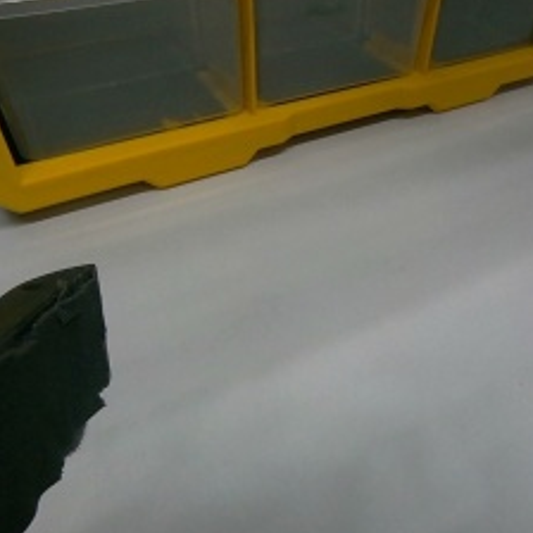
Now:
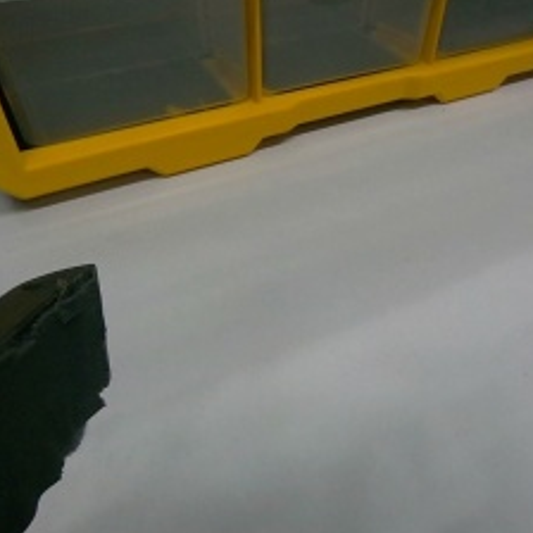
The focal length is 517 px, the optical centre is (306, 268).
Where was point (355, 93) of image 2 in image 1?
[350, 104]
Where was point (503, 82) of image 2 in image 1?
[496, 91]
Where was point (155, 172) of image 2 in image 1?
[151, 184]
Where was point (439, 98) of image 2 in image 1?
[432, 108]
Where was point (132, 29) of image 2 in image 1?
[127, 43]
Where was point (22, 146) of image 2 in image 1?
[18, 160]
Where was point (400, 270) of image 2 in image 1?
[396, 279]
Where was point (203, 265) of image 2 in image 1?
[199, 277]
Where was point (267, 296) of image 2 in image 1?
[264, 307]
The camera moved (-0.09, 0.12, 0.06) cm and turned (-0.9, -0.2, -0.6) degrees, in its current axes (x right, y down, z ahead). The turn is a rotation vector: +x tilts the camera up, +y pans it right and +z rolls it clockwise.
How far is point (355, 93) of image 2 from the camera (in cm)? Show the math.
In image 1: (350, 104)
Lens distortion: small
Corrected for the turn = (350, 104) rotated by (0.9, 0.2, 0.6) degrees = (354, 95)
Parallax in y = 95 − 93 = 2 px, too small to triangulate
Estimated depth ≈ 30.1 cm
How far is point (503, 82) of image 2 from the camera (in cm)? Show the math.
In image 1: (496, 91)
Lens distortion: small
Corrected for the turn = (496, 91) rotated by (0.9, 0.2, 0.6) degrees = (501, 84)
Parallax in x = 501 − 503 = -2 px, too small to triangulate
Estimated depth ≈ 37.0 cm
